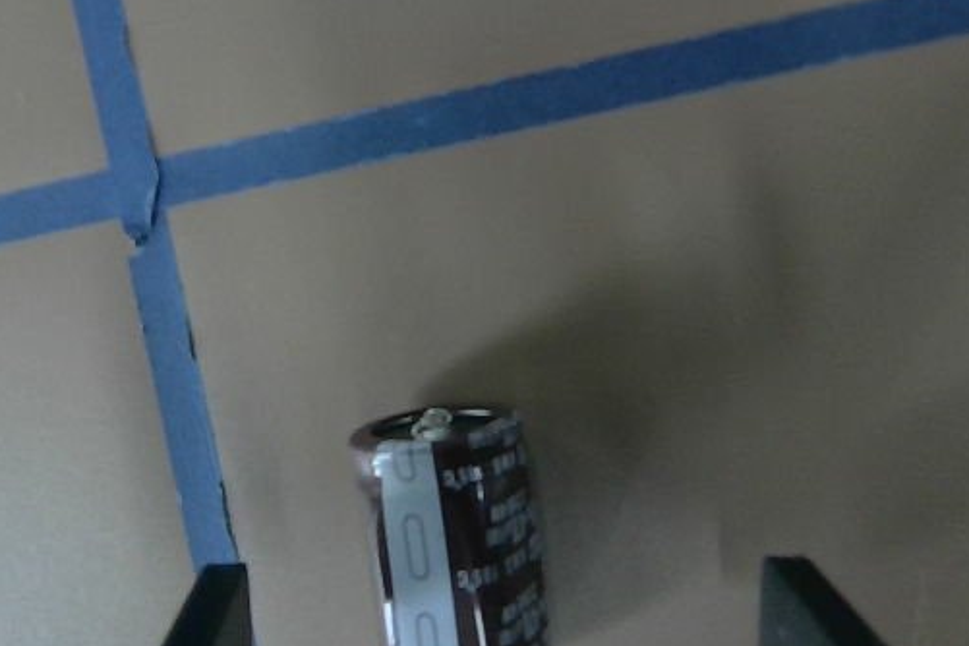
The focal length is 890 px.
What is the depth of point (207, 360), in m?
0.177
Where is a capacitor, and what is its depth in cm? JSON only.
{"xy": [443, 470], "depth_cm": 14.1}
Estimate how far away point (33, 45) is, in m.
0.178
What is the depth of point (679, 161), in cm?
16.2
